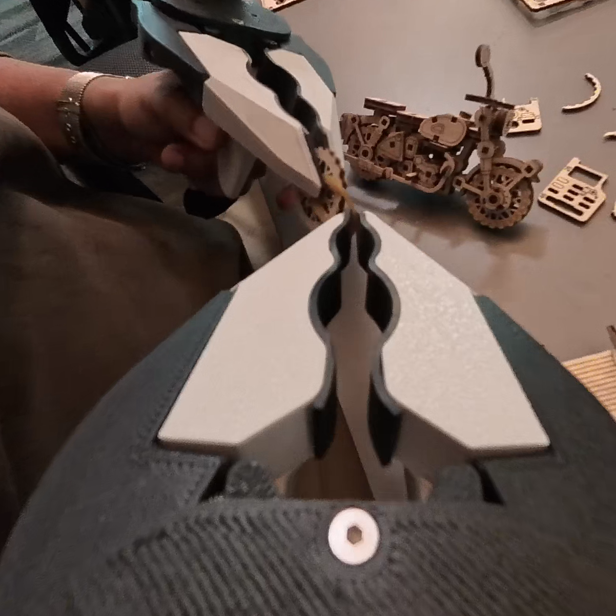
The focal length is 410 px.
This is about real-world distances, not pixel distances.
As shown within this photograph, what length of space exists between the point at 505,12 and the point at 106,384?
1.221ft

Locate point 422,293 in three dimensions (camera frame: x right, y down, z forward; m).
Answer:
(0.027, -0.004, 0.093)

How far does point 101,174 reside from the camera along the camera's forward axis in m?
0.326

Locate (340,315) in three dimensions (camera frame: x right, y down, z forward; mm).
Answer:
(19, 3, 231)

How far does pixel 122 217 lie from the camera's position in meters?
0.287

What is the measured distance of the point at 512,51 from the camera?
265 mm

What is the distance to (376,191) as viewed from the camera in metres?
0.256

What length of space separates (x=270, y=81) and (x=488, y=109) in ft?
0.358

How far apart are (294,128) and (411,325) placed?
0.337 ft

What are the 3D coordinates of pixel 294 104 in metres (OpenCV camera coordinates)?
(-0.005, -0.091, 0.173)

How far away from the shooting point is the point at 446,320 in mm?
86

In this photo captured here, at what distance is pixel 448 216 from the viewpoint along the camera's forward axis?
231 mm

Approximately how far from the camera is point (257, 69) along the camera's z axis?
211mm

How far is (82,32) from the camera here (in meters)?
1.233

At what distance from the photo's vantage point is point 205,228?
29.5cm

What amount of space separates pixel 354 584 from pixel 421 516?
0.011 meters
